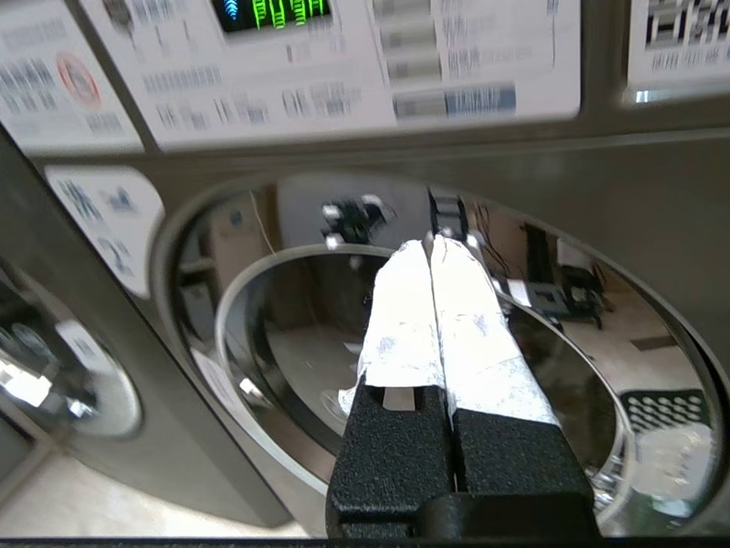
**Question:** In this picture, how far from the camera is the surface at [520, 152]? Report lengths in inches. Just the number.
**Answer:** 10.5

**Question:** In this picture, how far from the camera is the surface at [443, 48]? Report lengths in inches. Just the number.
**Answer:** 9.6

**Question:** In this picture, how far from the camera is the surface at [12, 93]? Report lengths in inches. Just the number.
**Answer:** 16.3

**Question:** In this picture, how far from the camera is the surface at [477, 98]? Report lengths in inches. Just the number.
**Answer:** 10.0

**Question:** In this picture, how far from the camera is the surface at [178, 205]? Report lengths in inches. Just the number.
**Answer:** 16.4

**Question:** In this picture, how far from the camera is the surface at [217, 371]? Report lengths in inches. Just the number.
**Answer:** 23.8

